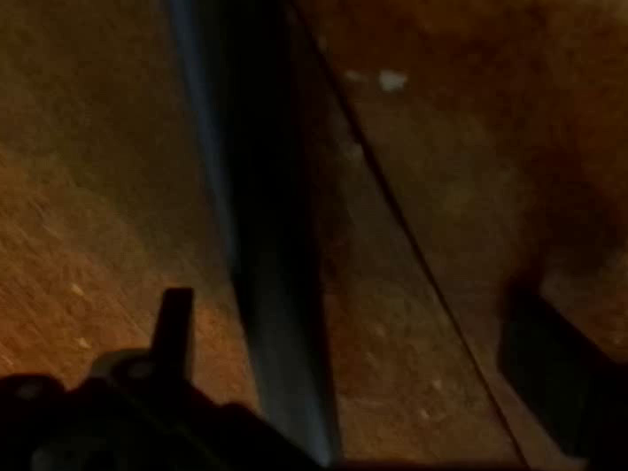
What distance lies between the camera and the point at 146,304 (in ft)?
0.610

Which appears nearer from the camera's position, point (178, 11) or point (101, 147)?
point (178, 11)

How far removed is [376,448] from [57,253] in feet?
0.399

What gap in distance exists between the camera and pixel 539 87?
0.132 meters

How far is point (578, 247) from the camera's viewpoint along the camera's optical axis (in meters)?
0.156

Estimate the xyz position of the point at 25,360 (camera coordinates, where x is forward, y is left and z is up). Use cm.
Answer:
(21.1, 9.8, -4.3)

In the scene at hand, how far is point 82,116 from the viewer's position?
5.72 inches

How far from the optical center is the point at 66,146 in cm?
15.1

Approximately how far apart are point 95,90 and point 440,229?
85mm

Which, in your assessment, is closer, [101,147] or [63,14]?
[63,14]

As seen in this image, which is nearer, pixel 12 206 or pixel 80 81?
pixel 80 81

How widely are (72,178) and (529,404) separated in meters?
0.121

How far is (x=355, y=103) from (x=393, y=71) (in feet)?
0.033

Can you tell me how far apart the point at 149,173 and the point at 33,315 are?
0.075 metres

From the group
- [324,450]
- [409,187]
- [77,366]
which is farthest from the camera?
[77,366]

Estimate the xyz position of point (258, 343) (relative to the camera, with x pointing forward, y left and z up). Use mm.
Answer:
(166, 14, -28)

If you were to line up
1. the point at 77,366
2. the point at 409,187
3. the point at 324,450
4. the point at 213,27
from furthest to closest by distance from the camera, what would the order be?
the point at 77,366, the point at 324,450, the point at 409,187, the point at 213,27

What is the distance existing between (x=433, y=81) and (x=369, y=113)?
0.046ft

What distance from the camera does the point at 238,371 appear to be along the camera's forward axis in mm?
201

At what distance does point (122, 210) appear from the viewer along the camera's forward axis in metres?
0.163

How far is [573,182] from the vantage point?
14.5cm

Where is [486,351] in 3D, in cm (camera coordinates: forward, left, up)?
(18.2, -4.6, -3.1)

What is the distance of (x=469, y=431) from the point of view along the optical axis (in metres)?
0.207
